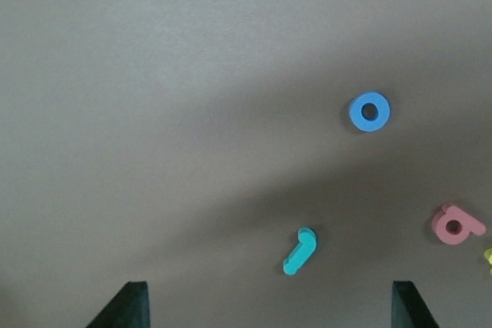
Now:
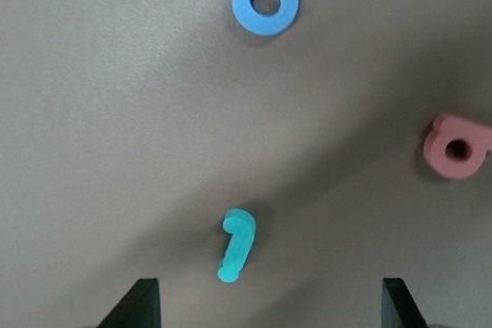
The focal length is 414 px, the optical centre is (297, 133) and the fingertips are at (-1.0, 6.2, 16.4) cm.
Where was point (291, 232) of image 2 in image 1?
[336, 252]
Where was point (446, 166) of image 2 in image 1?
[444, 235]
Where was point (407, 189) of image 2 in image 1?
[416, 242]
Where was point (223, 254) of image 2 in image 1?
[289, 255]
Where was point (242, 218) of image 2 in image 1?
[311, 235]
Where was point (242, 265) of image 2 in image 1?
[300, 266]
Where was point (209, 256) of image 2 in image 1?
[279, 253]
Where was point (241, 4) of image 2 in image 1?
[355, 110]
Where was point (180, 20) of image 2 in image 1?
[316, 109]
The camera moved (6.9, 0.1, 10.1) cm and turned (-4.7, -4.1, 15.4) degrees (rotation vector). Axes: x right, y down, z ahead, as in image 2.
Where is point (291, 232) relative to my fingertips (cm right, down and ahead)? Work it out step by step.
In image 1: (336, 252)
Lens distortion: small
Corrected for the turn = (336, 252) rotated by (4.7, 4.1, -15.4) degrees = (390, 199)
Shift in x = 390 − 291 = 99 px
Pixels from centre = 390 − 297 = 93 px
Depth = (focal length × move right − pixels from centre × move ahead) ÷ shift = (414 × 6.9 − 93 × 10.1) ÷ 99 = (2856.6 − 939.3) ÷ 99 = 1917.3 ÷ 99 = 19.4 cm
Right of the camera = (x − centre x) × depth ÷ focal length = (291 − 297) × 19.4 ÷ 414 = -0.3 cm
Down from the camera = (y − centre y) × depth ÷ focal length = (232 − 133) × 19.4 ÷ 414 = 4.6 cm
From the fingertips = (right, down, depth) − fingertips = (-0.3, 4.6, 19.4) − (-1.0, 6.2, 16.4) = (0.7, -1.6, 3.0) cm
If I closed now, would that point be between the fingertips? no
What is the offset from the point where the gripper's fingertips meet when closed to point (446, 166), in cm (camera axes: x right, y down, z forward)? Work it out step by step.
In image 1: (444, 235)
Lens distortion: small
Corrected for the turn = (444, 235) rotated by (4.7, 4.1, -15.4) degrees = (494, 155)
Shift in x = 494 − 446 = 48 px
Pixels from centre = 494 − 297 = 197 px
Depth = (focal length × move right − pixels from centre × move ahead) ÷ shift = (414 × 6.9 − 197 × 10.1) ÷ 48 = (2856.6 − 1989.7) ÷ 48 = 866.9 ÷ 48 = 18.1 cm
Right of the camera = (x − centre x) × depth ÷ focal length = (446 − 297) × 18.1 ÷ 414 = 6.5 cm
Down from the camera = (y − centre y) × depth ÷ focal length = (166 − 133) × 18.1 ÷ 414 = 1.4 cm
From the fingertips = (right, down, depth) − fingertips = (6.5, 1.4, 18.1) − (-1.0, 6.2, 16.4) = (7.5, -4.8, 1.7) cm
If I closed now, would that point be between the fingertips? no
